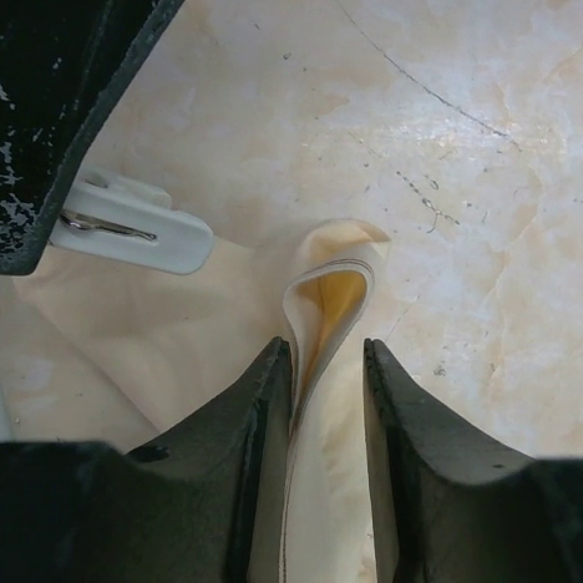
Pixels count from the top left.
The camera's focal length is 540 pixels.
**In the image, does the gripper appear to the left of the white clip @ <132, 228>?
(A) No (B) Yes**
(A)

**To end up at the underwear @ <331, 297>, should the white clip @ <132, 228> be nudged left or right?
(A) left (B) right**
(B)

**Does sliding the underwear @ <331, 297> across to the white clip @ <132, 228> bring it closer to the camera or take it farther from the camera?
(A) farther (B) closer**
(B)

